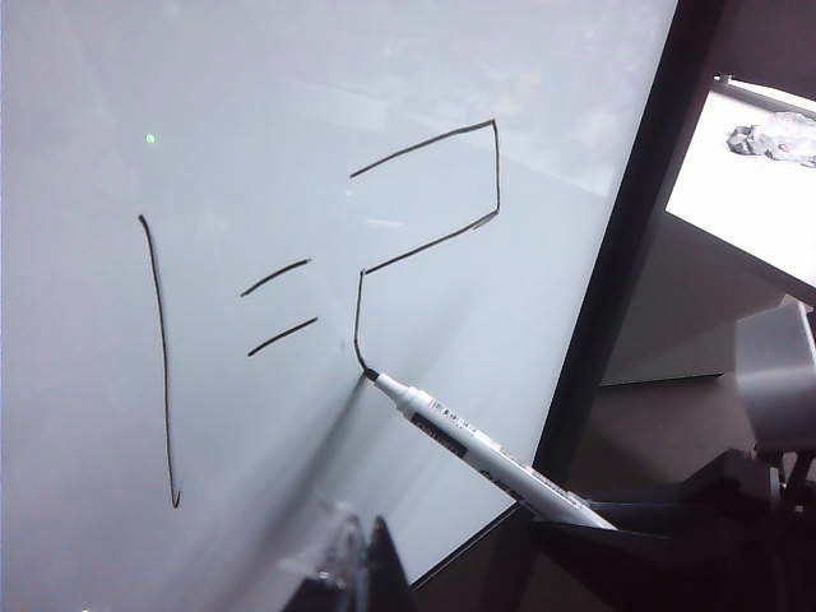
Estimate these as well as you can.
**Question:** Test: the marker pen at (517,478) width greater than 3.1 cm?
Options: No | Yes
**Answer:** No

